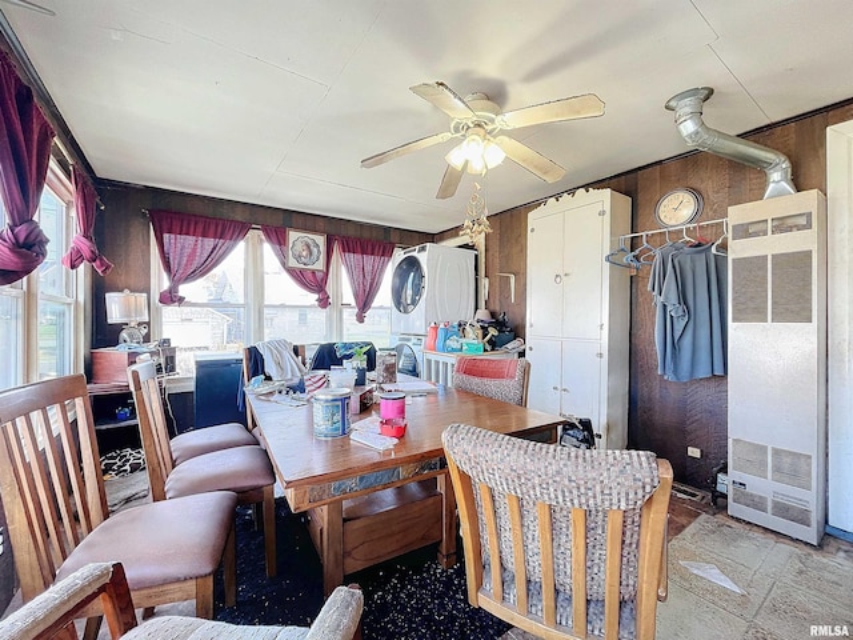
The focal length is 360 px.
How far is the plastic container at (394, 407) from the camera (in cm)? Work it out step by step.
Opposite edges: (392, 391), (392, 420)
Physical span ≈ 11.3 cm
Span in the image = 420 - 391 = 29 px
Depth = focal length · physical span / span in the image = 360 · 11.3 / 29 = 140.3 cm
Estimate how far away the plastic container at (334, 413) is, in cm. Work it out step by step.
Opposite edges: (331, 388), (331, 438)
Physical span ≈ 18.7 cm
Span in the image = 438 - 388 = 50 px
Depth = focal length · physical span / span in the image = 360 · 18.7 / 50 = 134.6 cm
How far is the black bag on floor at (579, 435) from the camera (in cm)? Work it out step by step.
Opposite edges: (559, 435), (595, 435)
Physical span ≈ 21.5 cm
Span in the image = 595 - 559 = 36 px
Depth = focal length · physical span / span in the image = 360 · 21.5 / 36 = 215.0 cm
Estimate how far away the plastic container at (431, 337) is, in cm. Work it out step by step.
Opposite edges: (433, 323), (429, 351)
Physical span ≈ 31.3 cm
Span in the image = √((433 - 429)² + (351 - 323)²) = 28 px
Depth = focal length · physical span / span in the image = 360 · 31.3 / 28 = 402.4 cm
